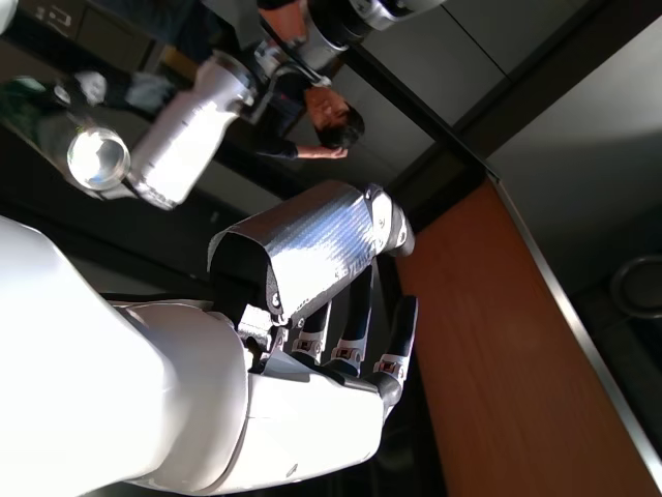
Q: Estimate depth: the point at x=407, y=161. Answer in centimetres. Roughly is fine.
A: ~254 cm
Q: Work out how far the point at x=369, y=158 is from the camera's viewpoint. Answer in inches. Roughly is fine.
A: ~99 in
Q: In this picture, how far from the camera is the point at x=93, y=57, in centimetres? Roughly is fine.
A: ~62 cm
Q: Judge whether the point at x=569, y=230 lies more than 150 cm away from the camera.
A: yes
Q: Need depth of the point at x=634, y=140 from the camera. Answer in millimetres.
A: ~2116 mm
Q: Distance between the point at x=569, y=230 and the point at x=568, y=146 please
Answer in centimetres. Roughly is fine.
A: ~65 cm
